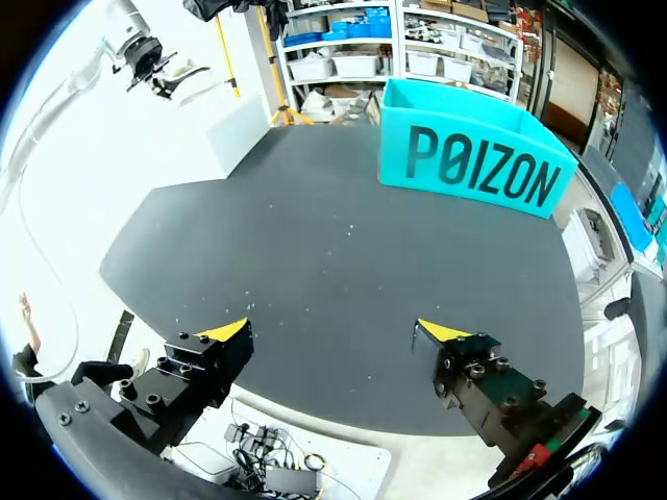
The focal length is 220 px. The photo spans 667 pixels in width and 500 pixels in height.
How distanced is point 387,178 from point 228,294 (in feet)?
1.10

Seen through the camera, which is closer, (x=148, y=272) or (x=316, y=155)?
(x=148, y=272)

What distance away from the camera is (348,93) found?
1938 mm

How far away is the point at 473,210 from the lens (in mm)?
338

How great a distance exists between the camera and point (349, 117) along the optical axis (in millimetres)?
1629

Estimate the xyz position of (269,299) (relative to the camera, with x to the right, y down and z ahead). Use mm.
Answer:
(-87, 72, 286)

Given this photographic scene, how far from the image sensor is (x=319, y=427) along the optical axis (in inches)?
7.47

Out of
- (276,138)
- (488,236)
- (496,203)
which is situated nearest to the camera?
(488,236)

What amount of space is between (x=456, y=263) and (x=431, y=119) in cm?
21.8

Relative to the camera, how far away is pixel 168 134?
0.39 metres

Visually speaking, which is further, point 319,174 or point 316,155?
point 316,155

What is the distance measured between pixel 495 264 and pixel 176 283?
0.53 meters

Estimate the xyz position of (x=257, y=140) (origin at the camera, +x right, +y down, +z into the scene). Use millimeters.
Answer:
(-232, -329, 594)

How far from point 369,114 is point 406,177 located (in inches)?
57.19

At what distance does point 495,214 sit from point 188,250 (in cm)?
59.1

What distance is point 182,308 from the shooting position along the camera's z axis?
0.940 ft

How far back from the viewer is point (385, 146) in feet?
1.09

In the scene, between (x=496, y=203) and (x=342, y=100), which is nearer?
(x=496, y=203)

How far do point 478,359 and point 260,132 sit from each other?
72.2 cm

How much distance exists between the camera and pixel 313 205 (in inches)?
15.17

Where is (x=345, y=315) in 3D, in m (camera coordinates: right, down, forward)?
(0.015, 0.084, 0.262)

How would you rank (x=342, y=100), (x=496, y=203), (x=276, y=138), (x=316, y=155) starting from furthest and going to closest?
1. (x=342, y=100)
2. (x=276, y=138)
3. (x=316, y=155)
4. (x=496, y=203)

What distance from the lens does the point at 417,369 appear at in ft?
0.69
